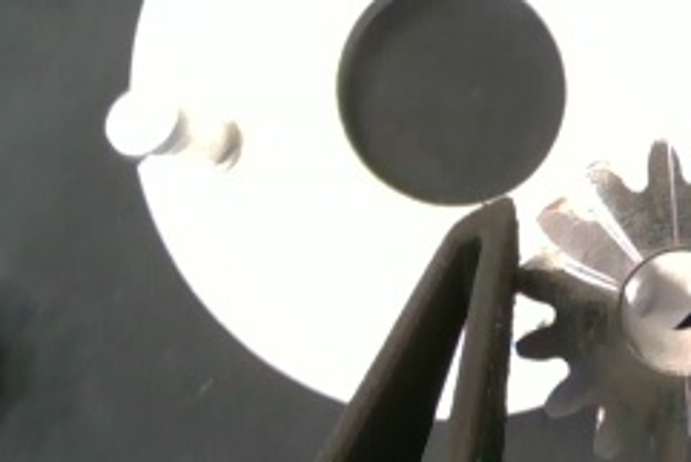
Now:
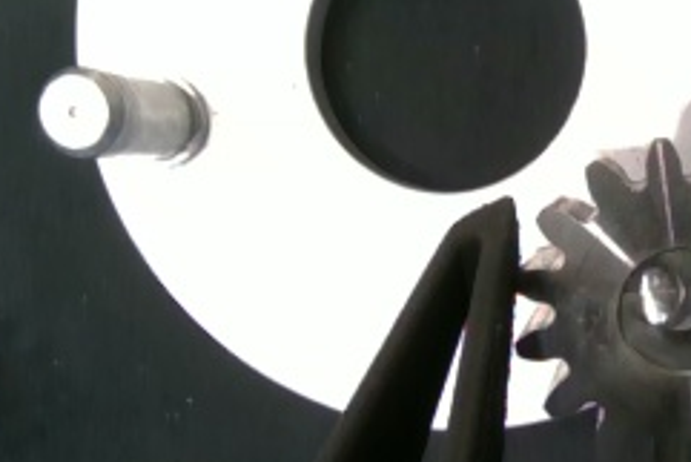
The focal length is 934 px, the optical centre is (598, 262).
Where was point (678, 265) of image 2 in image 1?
moved
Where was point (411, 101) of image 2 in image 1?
[418, 133]
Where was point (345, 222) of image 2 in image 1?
[355, 232]
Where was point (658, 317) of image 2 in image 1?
moved
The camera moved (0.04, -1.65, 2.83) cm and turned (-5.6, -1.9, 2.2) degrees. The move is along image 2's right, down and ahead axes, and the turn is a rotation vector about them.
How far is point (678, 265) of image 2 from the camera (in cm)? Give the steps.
In image 1: it moved, so can't triangulate
Depth: about 11.4 cm
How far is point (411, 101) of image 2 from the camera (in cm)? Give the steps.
In image 1: (418, 133)
Lens distortion: small
Corrected for the turn = (418, 133) rotated by (5.6, 1.9, -2.2) degrees = (440, 46)
Parallax in y = 46 - 101 = -55 px
Pixels from centre = 46 - 262 = -216 px
Depth = (focal length * move down - pixels from centre * move ahead) / parallax = (934 * (-1.65) - (-216) * 2.83) / (-55) = (-1541.1 - (-611.28)) / (-55) = -929.82 / (-55) = 16.9 cm
